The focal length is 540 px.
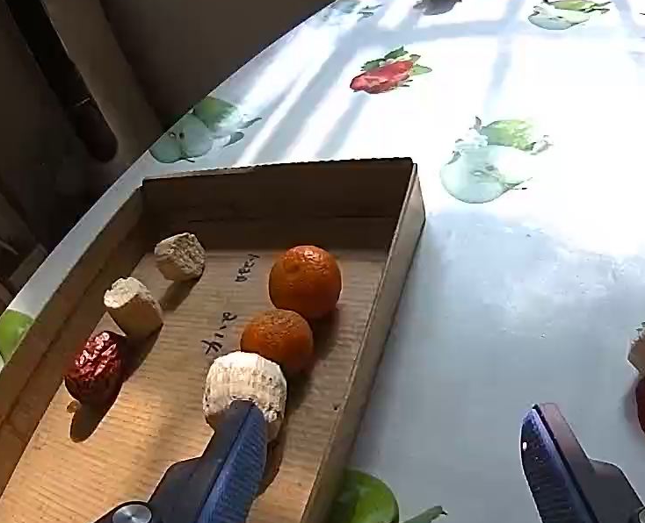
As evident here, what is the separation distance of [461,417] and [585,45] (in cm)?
34.6

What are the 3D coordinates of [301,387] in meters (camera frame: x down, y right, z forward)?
(0.056, -0.010, 0.237)

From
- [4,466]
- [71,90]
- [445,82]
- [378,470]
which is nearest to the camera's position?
[378,470]

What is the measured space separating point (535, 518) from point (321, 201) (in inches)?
8.18

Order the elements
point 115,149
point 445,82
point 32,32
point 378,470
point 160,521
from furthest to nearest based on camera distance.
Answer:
1. point 115,149
2. point 32,32
3. point 445,82
4. point 378,470
5. point 160,521

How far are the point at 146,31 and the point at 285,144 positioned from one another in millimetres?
1733

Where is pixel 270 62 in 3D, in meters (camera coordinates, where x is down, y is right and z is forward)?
(-0.197, -0.055, 0.510)

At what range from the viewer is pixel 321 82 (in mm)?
476

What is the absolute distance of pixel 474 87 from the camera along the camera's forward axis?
38.2 cm

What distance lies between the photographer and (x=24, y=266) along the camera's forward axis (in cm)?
186.9

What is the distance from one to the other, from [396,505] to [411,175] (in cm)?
15.5

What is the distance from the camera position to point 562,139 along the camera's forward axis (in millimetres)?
304

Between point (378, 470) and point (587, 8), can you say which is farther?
point (587, 8)

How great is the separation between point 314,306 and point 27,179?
1985mm

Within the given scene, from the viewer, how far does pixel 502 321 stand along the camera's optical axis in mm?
228

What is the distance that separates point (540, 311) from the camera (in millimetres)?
224

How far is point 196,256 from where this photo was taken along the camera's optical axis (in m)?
0.32

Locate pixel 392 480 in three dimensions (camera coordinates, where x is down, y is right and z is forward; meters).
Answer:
(0.084, 0.025, 0.194)

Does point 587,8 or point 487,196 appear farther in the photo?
point 587,8

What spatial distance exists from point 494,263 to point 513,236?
21 millimetres

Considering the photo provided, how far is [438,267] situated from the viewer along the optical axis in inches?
10.45

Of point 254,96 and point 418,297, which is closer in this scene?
point 418,297

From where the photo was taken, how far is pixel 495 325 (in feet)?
0.75
